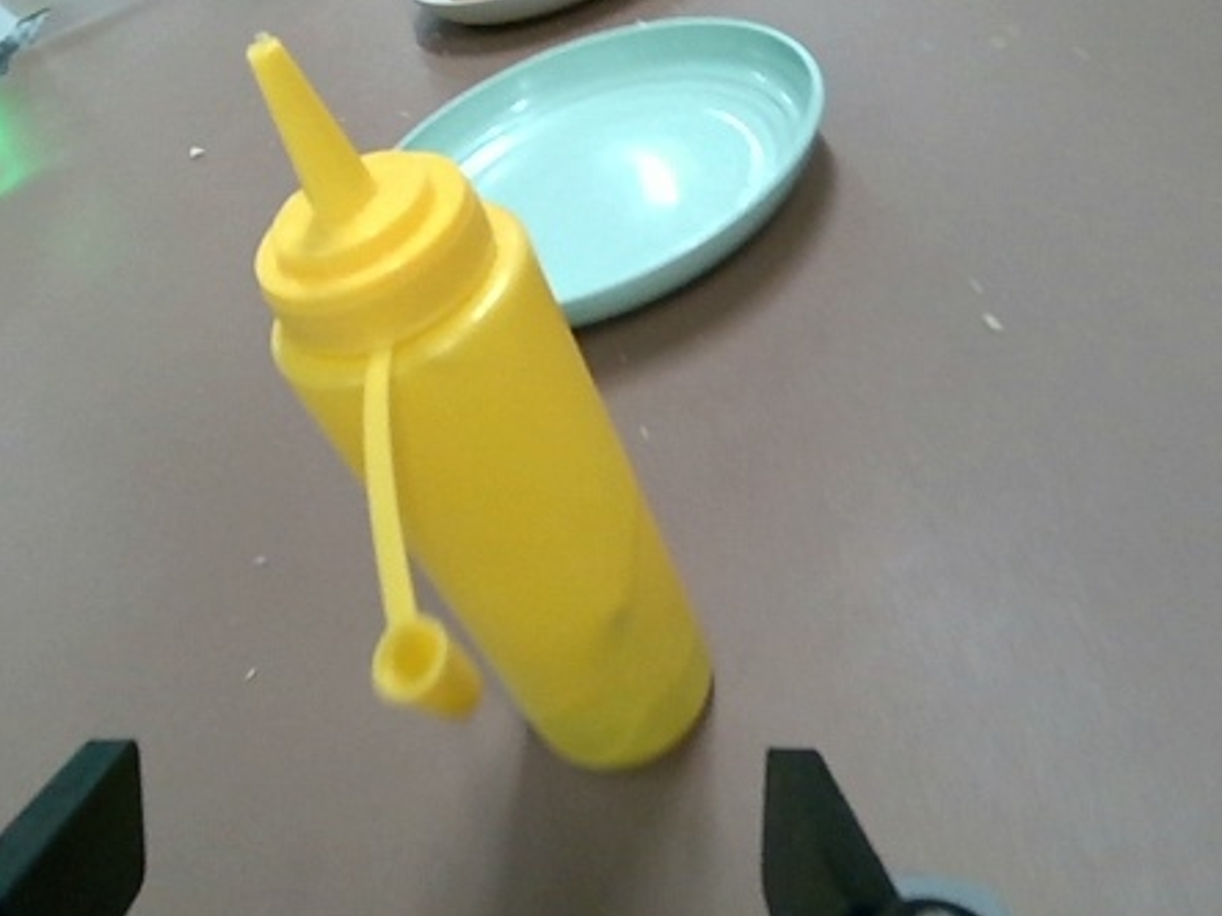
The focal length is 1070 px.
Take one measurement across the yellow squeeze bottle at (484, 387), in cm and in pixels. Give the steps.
Actual span ≈ 4.7 cm
Opposite edges: (335, 444), (577, 353)
Span in pixels = √((577 - 335)² + (444 - 353)²) = 259 px
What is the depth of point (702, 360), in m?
0.348
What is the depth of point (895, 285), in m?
0.340
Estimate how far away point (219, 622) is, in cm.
34.1
